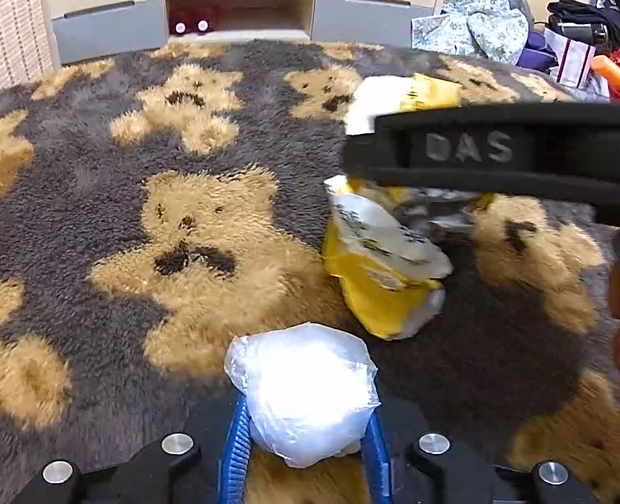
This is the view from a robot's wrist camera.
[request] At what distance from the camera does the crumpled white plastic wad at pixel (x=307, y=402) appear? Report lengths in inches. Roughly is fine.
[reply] 4 in
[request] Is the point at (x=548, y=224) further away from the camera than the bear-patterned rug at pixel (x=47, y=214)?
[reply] yes
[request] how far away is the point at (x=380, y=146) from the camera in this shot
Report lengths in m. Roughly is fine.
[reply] 0.10 m
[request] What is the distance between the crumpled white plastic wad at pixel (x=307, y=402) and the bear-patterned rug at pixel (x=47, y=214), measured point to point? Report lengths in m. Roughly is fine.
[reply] 0.18 m
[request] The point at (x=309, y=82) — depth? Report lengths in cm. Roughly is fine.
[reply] 31 cm
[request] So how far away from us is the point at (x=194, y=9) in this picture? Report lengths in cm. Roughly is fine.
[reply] 119 cm
